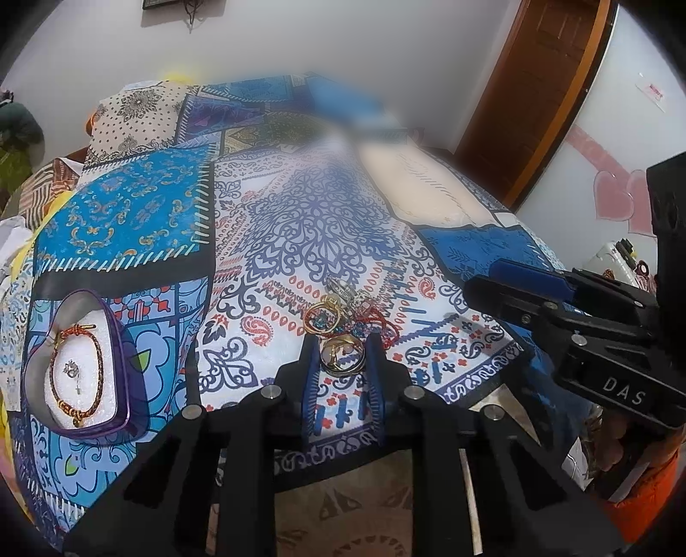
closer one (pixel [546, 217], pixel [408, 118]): pixel [546, 217]
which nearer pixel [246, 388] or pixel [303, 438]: pixel [303, 438]
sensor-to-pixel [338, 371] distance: 11.9 centimeters
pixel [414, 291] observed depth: 16.3 centimeters
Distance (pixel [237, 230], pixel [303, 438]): 18.0 centimeters
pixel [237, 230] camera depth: 20.5 centimeters
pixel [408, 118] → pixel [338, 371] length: 199.2 centimeters
